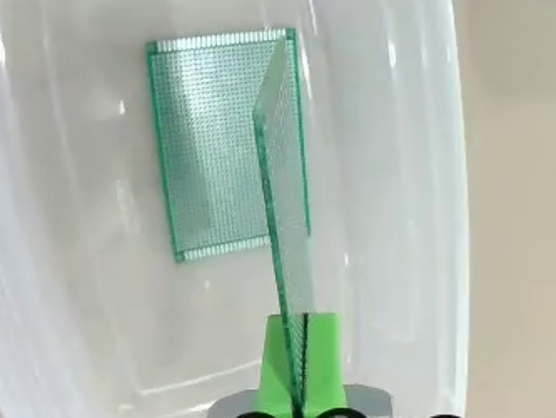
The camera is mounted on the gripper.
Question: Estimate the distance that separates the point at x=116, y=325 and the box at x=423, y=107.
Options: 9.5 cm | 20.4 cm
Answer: 20.4 cm

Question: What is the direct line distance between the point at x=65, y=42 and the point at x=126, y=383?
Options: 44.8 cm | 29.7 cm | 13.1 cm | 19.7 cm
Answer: 19.7 cm

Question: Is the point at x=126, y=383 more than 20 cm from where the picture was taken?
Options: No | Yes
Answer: Yes

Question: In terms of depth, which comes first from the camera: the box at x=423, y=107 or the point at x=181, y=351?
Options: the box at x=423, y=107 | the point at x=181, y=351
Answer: the box at x=423, y=107

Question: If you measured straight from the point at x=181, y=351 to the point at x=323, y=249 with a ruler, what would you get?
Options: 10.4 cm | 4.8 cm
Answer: 10.4 cm

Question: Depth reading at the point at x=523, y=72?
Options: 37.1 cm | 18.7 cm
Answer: 37.1 cm

